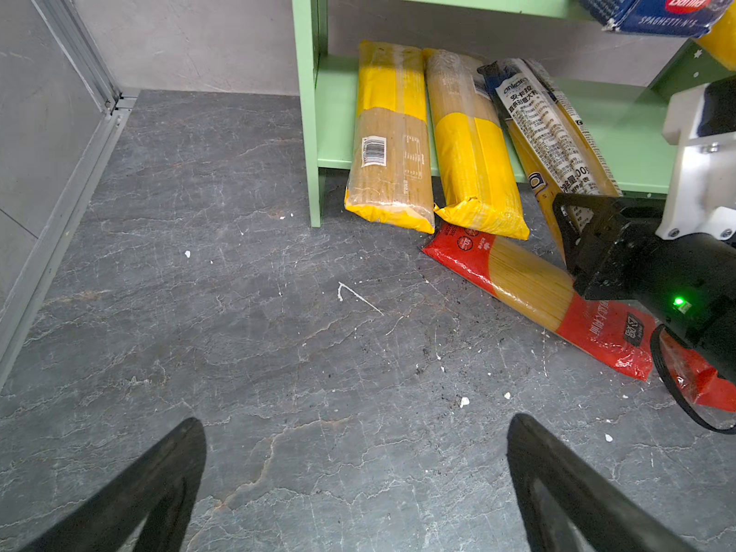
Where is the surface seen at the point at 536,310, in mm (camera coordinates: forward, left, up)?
(391, -207, -38)

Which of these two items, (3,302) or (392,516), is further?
(3,302)

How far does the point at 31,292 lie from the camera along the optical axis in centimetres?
36.8

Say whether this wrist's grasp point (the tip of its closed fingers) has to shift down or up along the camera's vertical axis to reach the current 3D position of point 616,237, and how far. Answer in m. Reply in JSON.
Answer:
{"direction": "up", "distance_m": 0.072}

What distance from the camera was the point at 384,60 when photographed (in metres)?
0.37

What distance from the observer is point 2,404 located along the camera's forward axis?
0.30 meters

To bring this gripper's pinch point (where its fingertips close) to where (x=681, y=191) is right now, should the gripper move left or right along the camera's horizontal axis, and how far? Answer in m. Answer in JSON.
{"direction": "right", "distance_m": 0.205}

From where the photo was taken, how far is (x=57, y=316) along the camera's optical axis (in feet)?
1.12

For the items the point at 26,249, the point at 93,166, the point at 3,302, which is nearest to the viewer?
the point at 3,302

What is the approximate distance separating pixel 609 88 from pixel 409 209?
1.343 feet

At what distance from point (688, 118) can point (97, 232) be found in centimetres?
59.5

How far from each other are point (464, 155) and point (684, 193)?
0.16 metres

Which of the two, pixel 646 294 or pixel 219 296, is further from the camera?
pixel 219 296

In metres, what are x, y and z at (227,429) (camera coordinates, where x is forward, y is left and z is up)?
(0.314, 0.143, -0.144)

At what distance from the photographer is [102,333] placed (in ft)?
1.11

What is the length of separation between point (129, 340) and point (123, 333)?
1.2 centimetres

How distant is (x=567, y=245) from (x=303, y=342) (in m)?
0.28

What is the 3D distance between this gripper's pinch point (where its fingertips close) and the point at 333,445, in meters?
0.25

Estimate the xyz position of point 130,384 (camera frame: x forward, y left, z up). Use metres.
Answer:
(0.321, 0.251, -0.106)

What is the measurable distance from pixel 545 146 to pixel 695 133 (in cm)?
13.1

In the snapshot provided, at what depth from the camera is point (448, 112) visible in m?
0.33

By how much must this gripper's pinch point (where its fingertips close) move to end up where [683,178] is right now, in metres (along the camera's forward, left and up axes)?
(0.106, -0.206, 0.105)

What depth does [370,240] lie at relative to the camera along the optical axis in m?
0.44

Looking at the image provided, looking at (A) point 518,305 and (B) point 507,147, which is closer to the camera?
(B) point 507,147

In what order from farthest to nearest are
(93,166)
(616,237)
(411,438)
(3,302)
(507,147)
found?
(93,166)
(3,302)
(507,147)
(411,438)
(616,237)

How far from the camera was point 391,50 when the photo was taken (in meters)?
0.39

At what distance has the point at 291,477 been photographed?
0.30 meters
